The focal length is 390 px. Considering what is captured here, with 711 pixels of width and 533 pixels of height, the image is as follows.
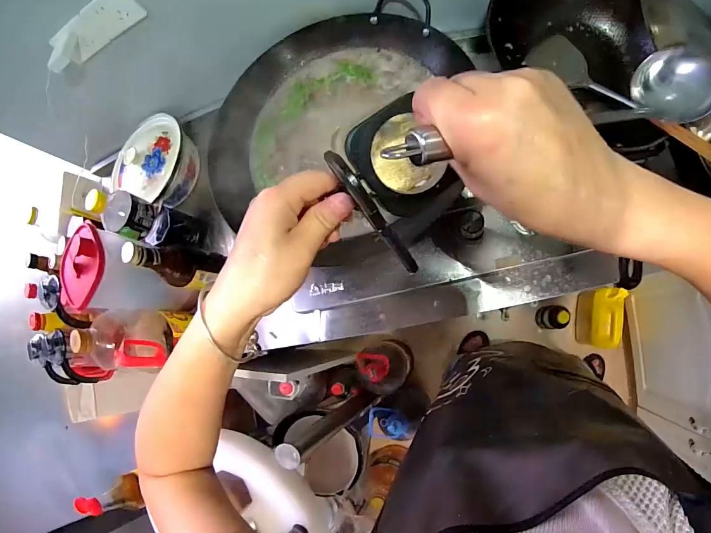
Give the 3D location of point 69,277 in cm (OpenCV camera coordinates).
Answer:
(-43.3, 1.4, 46.8)

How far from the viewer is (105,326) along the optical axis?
481mm

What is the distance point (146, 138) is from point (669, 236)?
79.5cm

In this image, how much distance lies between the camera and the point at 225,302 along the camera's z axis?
0.238 meters

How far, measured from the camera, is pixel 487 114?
0.141 meters

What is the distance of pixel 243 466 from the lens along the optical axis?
0.626 m

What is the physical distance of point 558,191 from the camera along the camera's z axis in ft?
0.483

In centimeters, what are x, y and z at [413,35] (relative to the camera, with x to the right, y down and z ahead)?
(7.4, -34.1, 49.7)

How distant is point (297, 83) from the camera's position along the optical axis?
1.858 feet

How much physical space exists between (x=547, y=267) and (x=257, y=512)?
2.129 ft

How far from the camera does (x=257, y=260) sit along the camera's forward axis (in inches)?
9.25

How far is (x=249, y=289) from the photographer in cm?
23.5

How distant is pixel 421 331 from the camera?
1.314m

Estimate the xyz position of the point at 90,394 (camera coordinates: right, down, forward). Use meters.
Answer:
(-0.625, 0.284, 0.711)
